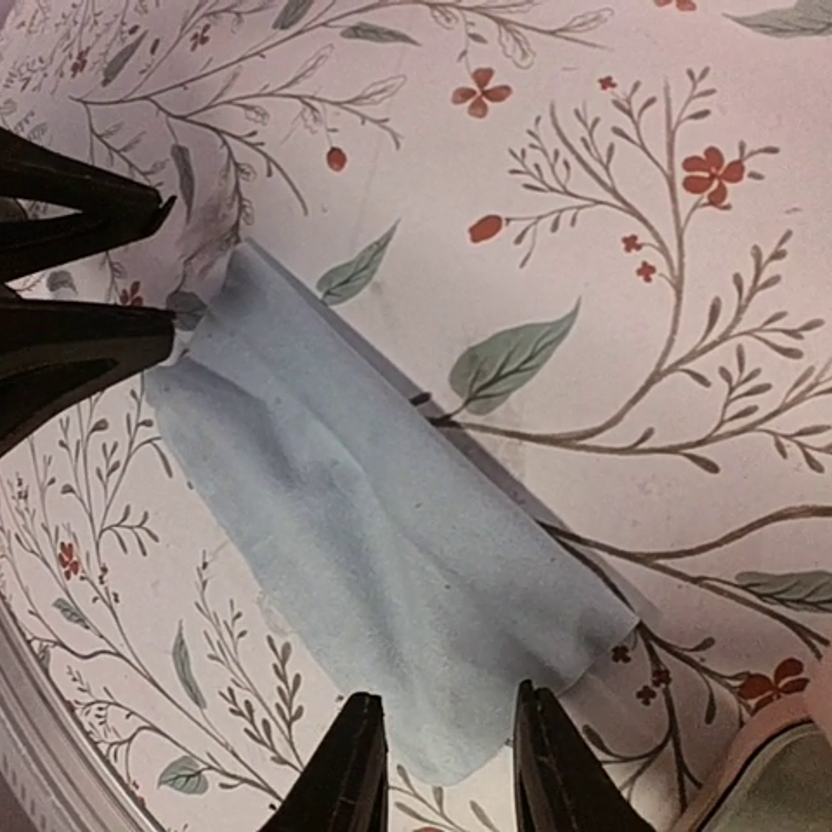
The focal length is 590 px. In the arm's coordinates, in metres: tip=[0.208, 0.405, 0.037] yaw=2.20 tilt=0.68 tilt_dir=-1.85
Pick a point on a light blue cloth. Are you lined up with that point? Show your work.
Light blue cloth: at (422, 588)
Spot straight below the gripper: (505, 665)
Gap right in the image ≈ -0.018 m
Gap up in the image ≈ 0.017 m
Image right, in the arm's axes = (cos(yaw), sin(yaw)) = (cos(2.20), sin(2.20)) = (-0.589, 0.808)
Image up, in the arm's axes = (-sin(yaw), cos(yaw)) = (-0.808, -0.589)
Move = gap right * image right + gap up * image up = -0.018 * (-0.589, 0.808) + 0.017 * (-0.808, -0.589) = (-0.003, -0.025) m
Target = tip + move = (0.208, 0.405) + (-0.003, -0.025) = (0.205, 0.380) m
Distance to move = sqrt((-0.003)^2 + (-0.025)^2) = 0.025 m
Lined up (within 0.02 m)? 0.025 >= 0.02, so no
